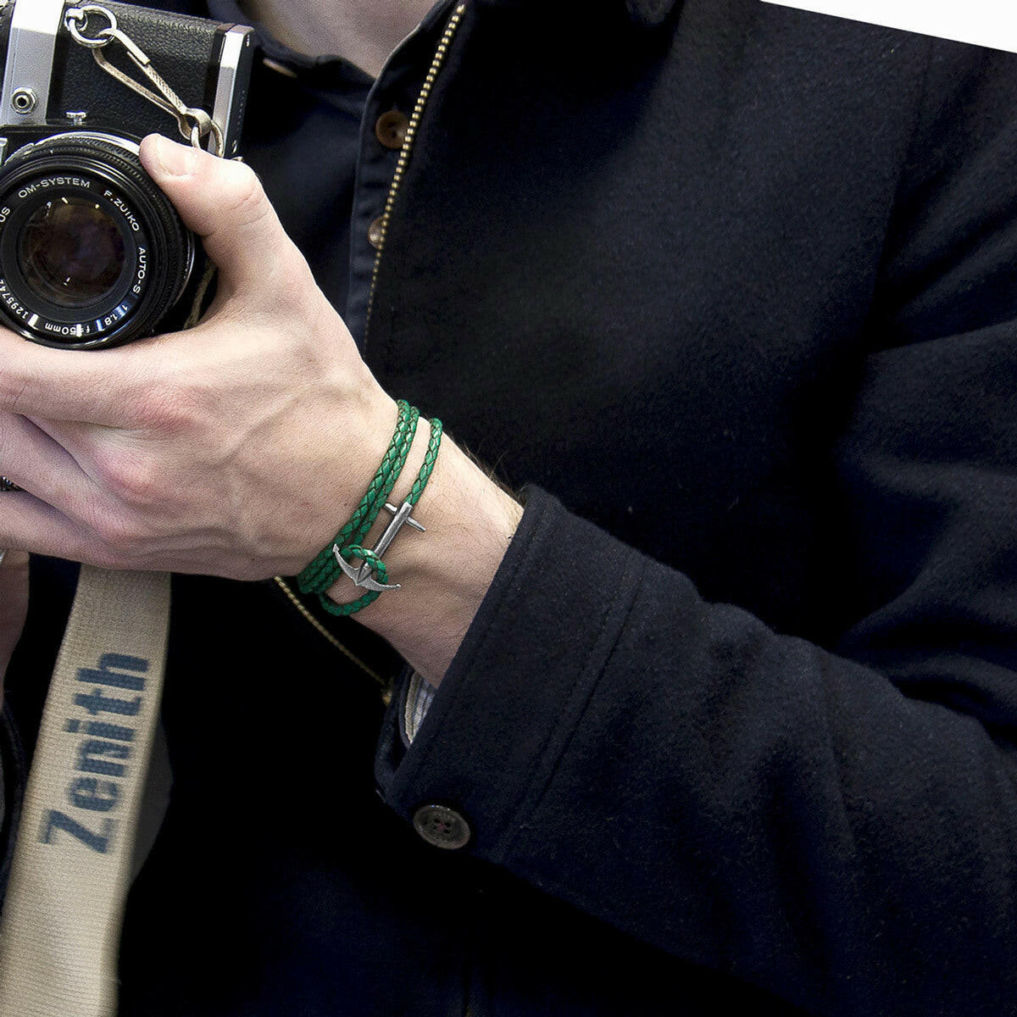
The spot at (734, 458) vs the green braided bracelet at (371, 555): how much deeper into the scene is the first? 3.3 in.
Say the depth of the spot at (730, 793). 20.7 in.
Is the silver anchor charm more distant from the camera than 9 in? Yes.
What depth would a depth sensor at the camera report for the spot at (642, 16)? 22.5 in.
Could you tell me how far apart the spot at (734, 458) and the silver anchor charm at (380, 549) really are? 5.6 in.
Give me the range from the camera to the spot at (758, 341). 23.2 in.
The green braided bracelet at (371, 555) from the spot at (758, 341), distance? 6.2 in.
